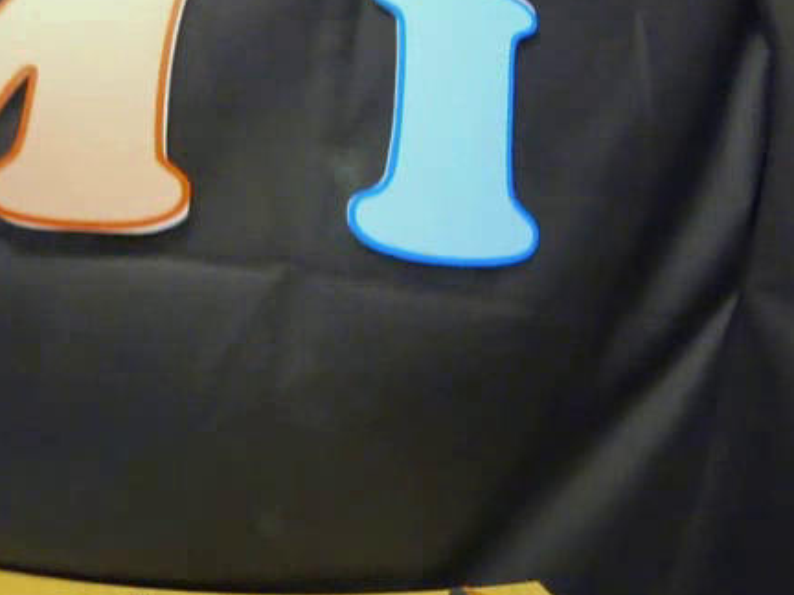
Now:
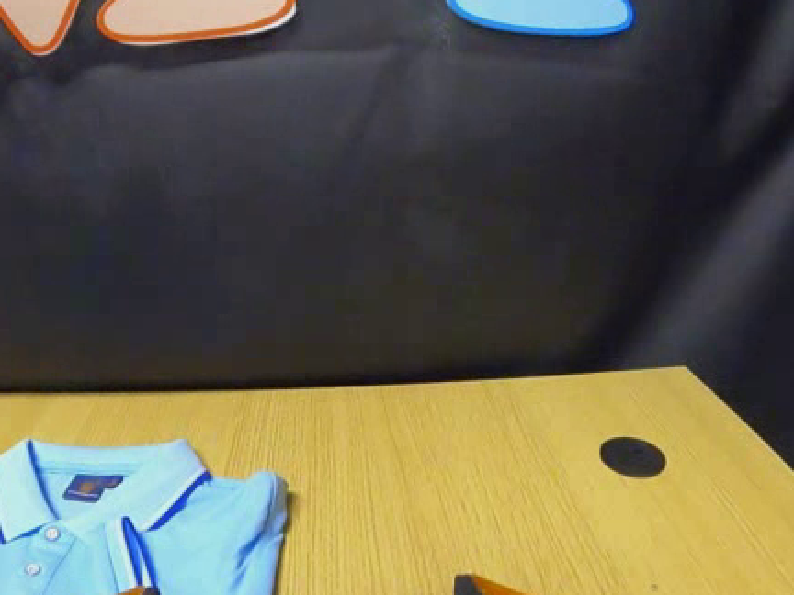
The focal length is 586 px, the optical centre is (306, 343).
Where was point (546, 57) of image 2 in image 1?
[438, 289]
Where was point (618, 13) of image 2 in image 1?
[521, 240]
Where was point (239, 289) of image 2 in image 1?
[86, 490]
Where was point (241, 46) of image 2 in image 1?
[124, 245]
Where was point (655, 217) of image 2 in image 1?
[522, 443]
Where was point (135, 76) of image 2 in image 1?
[11, 257]
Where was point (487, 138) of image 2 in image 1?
[361, 368]
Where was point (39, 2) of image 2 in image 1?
out of view
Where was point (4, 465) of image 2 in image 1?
out of view
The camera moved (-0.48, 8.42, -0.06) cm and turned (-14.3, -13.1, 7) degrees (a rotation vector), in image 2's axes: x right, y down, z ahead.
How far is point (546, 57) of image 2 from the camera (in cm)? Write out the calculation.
Match in image 1: (438, 289)
Lens distortion: too large to triangulate
Depth by eye: about 38.9 cm
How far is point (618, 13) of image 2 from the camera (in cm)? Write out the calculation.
Match in image 1: (521, 240)
Lens distortion: too large to triangulate
Depth by eye: about 36.7 cm
